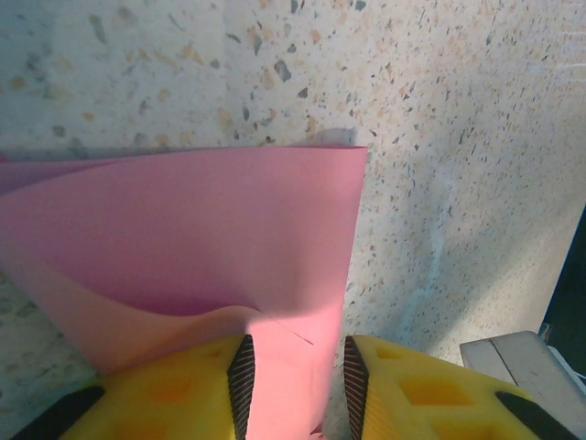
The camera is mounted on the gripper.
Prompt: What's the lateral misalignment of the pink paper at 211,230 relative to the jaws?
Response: Left by 1.8 cm

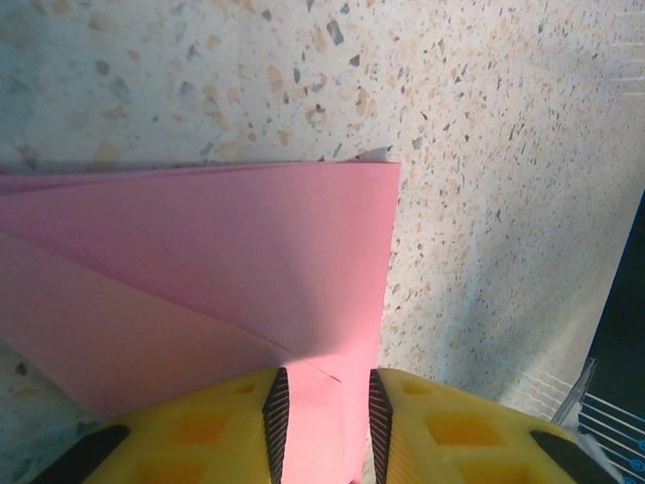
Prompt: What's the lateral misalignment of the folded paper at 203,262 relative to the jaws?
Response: Left by 2.2 cm

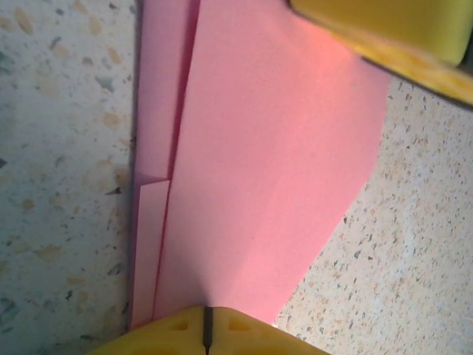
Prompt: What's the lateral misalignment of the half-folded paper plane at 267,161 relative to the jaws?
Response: Right by 1.6 cm

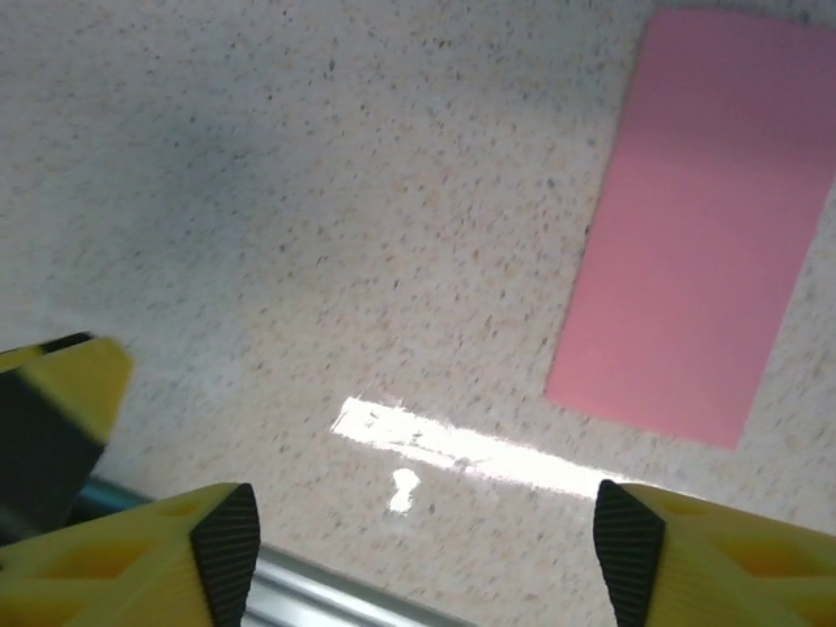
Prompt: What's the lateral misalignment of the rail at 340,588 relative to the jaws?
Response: Left by 5.2 cm

